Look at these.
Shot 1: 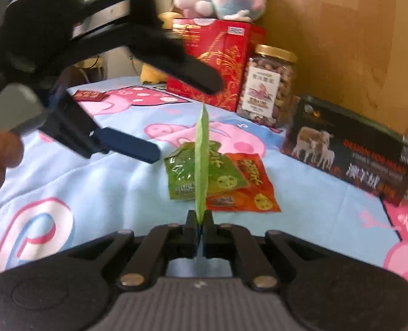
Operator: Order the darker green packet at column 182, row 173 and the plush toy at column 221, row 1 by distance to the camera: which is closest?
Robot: The darker green packet.
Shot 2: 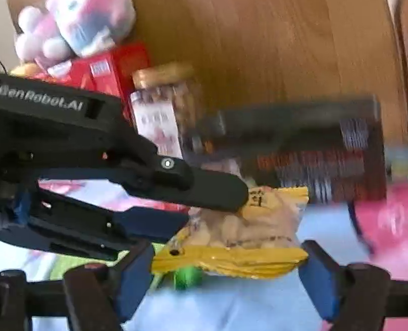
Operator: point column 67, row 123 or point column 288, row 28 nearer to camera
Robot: Point column 67, row 123.
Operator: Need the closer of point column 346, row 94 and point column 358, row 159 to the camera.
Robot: Point column 358, row 159.
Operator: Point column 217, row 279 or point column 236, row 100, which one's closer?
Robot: Point column 217, row 279.
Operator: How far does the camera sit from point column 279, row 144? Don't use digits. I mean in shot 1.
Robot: Thirty-two centimetres.
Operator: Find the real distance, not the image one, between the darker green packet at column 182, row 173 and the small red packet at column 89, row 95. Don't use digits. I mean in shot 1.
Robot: Thirty-five centimetres.
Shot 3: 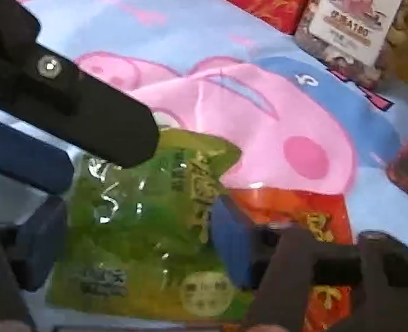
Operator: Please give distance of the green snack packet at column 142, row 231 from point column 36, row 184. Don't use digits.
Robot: Four centimetres.
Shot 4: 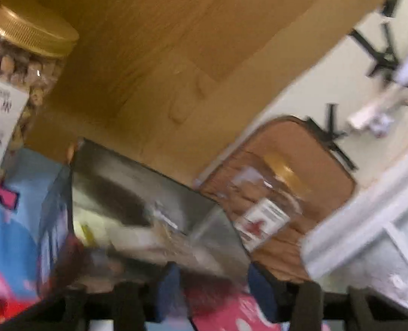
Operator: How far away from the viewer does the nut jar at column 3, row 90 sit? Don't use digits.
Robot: Seventeen centimetres.
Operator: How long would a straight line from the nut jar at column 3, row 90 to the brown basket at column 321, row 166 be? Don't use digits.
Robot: Fifty centimetres.
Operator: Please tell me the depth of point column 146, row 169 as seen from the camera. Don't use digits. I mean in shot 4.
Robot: Twenty-eight centimetres.
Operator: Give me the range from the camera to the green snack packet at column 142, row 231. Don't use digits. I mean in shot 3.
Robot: Fifteen centimetres.
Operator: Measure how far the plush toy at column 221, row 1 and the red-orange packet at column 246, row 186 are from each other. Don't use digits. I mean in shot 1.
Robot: Forty centimetres.
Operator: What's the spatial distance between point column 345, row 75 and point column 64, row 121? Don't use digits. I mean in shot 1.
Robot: Fifty centimetres.
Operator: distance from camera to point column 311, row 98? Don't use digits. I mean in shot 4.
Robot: Forty-two centimetres.
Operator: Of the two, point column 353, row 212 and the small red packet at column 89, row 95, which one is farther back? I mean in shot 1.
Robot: The small red packet at column 89, row 95.
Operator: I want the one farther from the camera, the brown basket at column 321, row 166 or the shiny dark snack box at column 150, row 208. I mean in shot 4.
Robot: The brown basket.
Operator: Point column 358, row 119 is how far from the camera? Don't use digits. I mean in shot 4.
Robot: Forty-four centimetres.
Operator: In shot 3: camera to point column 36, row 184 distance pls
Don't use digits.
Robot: Fifteen centimetres.
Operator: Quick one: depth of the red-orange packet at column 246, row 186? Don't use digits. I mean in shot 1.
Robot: Twenty centimetres.
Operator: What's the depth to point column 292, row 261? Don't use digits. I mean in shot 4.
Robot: Fifty-nine centimetres.
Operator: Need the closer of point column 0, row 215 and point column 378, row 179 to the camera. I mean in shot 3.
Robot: Point column 0, row 215.
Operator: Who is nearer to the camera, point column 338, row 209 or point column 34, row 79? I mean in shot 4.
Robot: Point column 34, row 79.
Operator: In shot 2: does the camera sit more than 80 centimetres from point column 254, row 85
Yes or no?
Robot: No.
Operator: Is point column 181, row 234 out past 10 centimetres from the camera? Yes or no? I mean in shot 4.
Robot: Yes.
